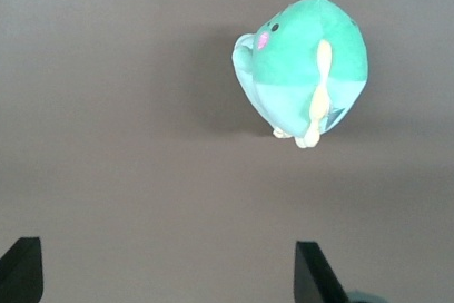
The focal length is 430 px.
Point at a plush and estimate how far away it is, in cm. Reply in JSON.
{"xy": [303, 67], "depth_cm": 36.5}
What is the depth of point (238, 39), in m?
0.52
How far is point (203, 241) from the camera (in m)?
0.57
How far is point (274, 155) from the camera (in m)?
0.55
